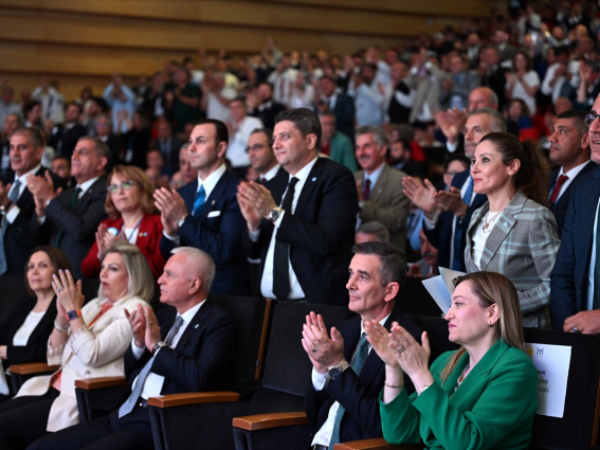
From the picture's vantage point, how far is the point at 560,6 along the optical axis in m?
24.1

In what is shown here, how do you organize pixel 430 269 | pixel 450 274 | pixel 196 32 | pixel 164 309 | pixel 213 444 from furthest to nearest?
pixel 196 32, pixel 430 269, pixel 164 309, pixel 213 444, pixel 450 274

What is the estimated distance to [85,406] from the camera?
6.55 metres

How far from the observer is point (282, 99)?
68.4ft

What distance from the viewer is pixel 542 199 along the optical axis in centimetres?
561

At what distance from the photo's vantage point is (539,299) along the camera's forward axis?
521 centimetres

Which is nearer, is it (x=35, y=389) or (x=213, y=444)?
(x=213, y=444)

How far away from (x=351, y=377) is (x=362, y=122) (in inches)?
550

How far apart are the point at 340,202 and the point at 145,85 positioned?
16.7 meters

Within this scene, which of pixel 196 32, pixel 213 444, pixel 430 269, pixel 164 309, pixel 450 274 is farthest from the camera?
pixel 196 32

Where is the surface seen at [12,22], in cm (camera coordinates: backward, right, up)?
(-2328, -439, 308)

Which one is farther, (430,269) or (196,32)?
(196,32)

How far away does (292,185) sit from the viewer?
270 inches

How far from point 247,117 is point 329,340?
11.0 m

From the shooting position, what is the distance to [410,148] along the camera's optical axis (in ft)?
41.3

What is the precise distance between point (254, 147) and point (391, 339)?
574 cm

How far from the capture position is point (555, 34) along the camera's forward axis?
2106cm

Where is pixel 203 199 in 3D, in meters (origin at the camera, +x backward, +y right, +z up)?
(-7.75, -0.49, 0.13)

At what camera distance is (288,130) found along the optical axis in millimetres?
6769

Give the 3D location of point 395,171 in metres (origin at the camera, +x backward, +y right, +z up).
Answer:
(-9.63, 0.60, 0.34)

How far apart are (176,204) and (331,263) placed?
94cm

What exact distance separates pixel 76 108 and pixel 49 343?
11715 millimetres

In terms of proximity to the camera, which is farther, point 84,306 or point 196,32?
point 196,32
